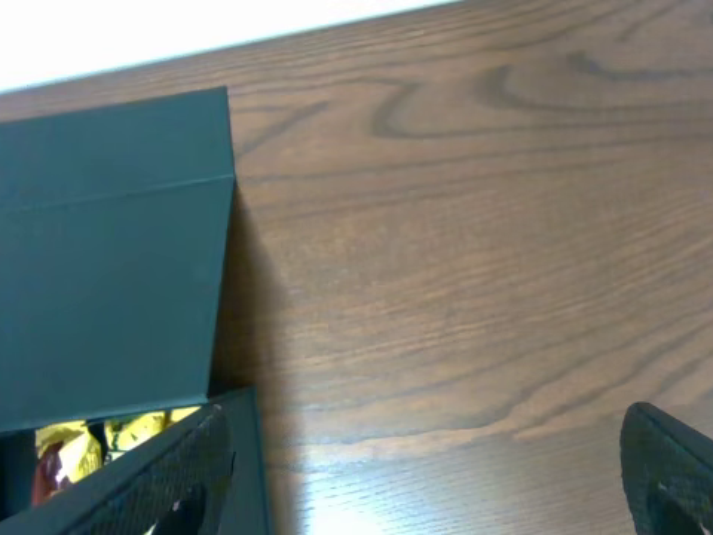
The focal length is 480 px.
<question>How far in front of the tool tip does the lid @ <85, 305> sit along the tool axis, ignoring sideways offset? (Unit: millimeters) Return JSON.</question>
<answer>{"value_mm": 214}</answer>
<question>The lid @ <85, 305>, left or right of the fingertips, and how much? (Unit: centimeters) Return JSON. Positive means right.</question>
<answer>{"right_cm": -23.1}</answer>
